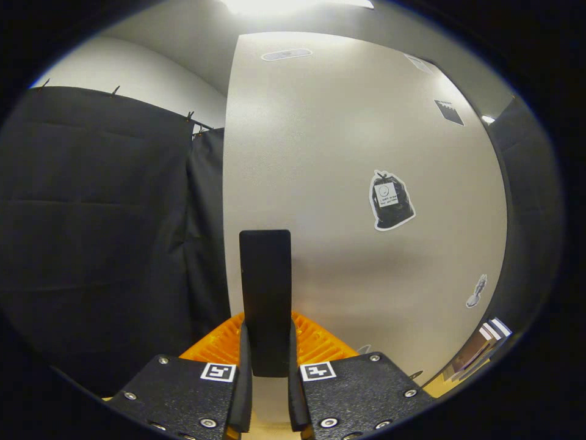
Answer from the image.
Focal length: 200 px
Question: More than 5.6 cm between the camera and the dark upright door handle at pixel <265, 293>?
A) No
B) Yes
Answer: B) Yes

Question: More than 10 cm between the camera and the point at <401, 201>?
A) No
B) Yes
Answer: B) Yes

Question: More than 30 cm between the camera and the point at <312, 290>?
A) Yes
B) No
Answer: B) No

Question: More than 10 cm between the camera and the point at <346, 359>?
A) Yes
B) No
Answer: B) No

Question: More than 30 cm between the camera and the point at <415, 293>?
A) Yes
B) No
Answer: B) No

